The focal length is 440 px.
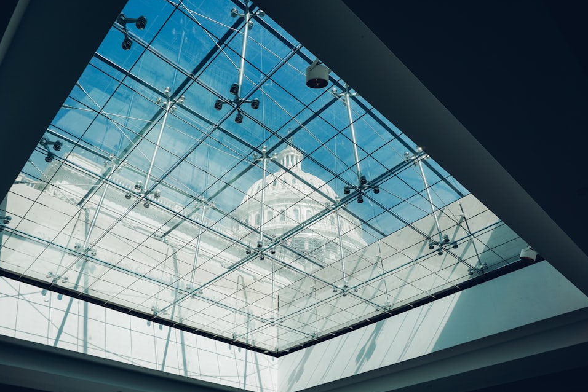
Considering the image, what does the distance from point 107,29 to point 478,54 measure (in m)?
6.34

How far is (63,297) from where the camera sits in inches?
787

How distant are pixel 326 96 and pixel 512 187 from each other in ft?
18.9

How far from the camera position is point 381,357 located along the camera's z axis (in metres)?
21.8

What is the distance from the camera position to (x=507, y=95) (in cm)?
754

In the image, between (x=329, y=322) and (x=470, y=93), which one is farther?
(x=329, y=322)

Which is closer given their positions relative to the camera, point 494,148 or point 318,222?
point 494,148

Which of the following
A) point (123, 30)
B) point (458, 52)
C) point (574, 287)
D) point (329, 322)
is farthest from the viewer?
point (329, 322)

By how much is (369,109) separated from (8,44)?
9.42 metres

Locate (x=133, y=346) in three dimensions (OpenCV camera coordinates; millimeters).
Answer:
(-7837, 7326, 21255)

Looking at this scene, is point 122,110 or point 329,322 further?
point 329,322

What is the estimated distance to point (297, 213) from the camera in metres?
17.5

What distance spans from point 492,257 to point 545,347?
13.1ft

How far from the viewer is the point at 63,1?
729 cm

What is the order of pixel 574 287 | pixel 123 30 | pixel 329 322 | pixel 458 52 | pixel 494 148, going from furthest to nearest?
pixel 329 322
pixel 574 287
pixel 123 30
pixel 494 148
pixel 458 52

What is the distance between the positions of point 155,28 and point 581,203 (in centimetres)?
1124

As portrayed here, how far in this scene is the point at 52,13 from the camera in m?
7.51

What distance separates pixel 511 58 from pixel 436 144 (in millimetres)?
3178

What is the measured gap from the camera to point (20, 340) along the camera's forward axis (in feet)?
58.9

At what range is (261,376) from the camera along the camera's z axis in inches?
1016

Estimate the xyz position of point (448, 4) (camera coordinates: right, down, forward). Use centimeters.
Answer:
(217, -270, 613)

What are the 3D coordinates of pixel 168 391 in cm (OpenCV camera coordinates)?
(-652, 1015, 2263)

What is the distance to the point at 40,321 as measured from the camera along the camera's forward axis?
61.1ft
